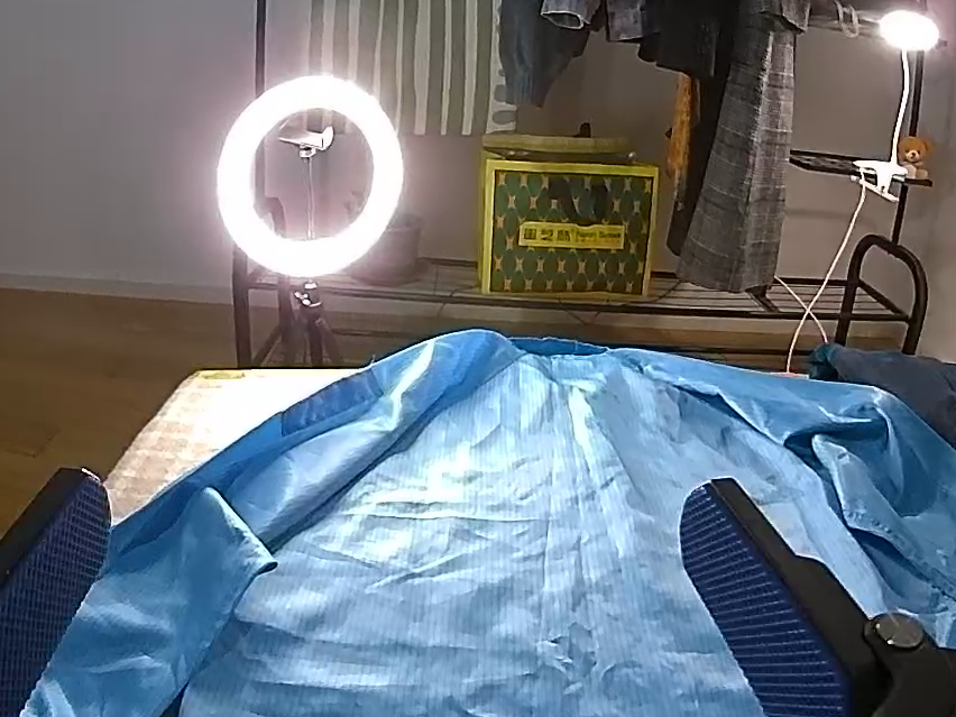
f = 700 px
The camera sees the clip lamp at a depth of 91.8 cm.
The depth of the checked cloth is 74.8 cm.
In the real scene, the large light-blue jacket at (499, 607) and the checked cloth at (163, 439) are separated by 43.8 cm, point to point.
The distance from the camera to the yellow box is 129.1 cm.
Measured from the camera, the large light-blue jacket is 48.3 cm away.
